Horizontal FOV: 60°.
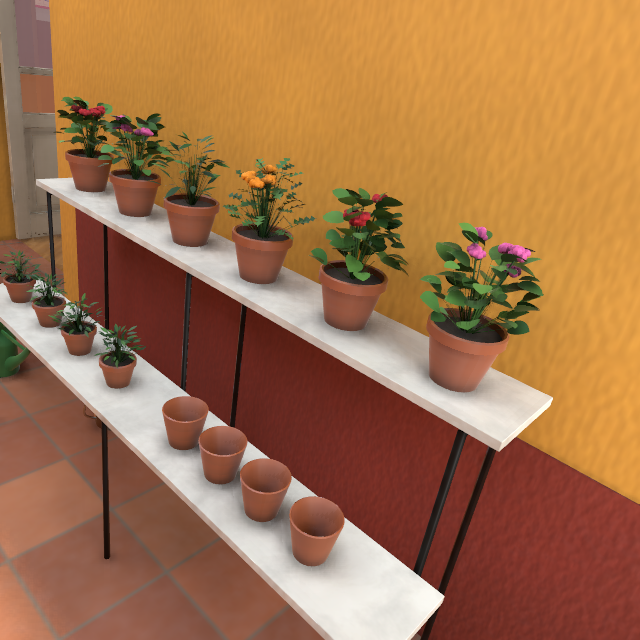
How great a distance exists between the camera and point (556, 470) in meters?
1.112

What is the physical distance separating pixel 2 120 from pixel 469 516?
3.430 meters

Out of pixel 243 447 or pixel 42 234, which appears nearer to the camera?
pixel 243 447

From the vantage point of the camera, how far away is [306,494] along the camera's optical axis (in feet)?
3.921

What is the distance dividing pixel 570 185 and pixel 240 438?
2.720ft

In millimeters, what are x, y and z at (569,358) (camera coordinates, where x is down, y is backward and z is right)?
(73, -1047, 475)

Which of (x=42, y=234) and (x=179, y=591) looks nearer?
(x=179, y=591)

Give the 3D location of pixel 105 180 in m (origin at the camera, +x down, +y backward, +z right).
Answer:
(-0.457, -1.802, -0.703)

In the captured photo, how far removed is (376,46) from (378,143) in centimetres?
19.8

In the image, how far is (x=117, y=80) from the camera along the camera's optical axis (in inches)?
73.38

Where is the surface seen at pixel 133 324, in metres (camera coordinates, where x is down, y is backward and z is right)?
(0.018, -2.169, -0.736)

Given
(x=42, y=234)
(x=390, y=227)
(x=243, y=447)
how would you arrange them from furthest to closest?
(x=42, y=234) → (x=243, y=447) → (x=390, y=227)

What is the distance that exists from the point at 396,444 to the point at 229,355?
2.158ft

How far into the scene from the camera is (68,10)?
77.69 inches

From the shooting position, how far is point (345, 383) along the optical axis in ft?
4.780

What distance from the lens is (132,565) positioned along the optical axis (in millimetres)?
1545

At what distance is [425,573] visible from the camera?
1.418 m

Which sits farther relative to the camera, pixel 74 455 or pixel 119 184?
pixel 74 455

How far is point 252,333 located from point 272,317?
1.669ft

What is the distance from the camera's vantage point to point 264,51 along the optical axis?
1.390 metres

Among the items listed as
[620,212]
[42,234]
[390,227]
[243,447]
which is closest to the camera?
[620,212]

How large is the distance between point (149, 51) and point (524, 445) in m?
1.560

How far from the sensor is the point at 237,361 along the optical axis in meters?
1.636
